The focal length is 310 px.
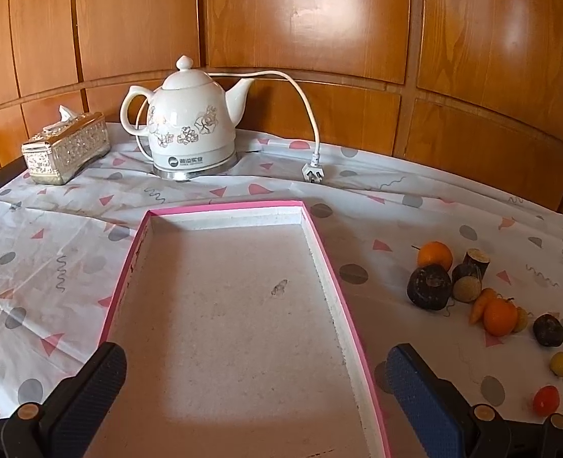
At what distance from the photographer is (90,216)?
0.391 metres

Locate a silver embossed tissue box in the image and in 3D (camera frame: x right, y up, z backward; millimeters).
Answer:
[65,147], at (-407, 166, -477)

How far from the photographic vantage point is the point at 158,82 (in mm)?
591

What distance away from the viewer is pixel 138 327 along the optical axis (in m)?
0.237

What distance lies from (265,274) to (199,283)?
0.065 m

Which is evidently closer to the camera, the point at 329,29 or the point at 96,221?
the point at 96,221

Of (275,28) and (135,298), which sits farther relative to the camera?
(275,28)

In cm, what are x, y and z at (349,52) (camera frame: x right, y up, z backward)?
(11.9, 29.9, -46.0)

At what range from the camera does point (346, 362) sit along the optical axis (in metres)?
0.221

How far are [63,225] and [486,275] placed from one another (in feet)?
1.887

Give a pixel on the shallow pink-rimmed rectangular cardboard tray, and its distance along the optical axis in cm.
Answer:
[352, 345], 21.3 cm

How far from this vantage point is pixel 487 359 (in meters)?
0.226

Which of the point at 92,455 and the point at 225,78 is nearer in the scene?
the point at 92,455

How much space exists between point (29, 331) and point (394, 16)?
0.647 m

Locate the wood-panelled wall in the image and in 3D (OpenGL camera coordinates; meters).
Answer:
(309, 0), at (0.056, 0.387, -0.425)

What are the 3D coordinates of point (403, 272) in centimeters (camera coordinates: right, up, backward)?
(13.4, -4.6, -32.0)

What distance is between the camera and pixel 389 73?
458 millimetres

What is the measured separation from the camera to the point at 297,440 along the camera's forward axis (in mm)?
169

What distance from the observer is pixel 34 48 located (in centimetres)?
58.8

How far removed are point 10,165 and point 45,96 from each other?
0.240 m
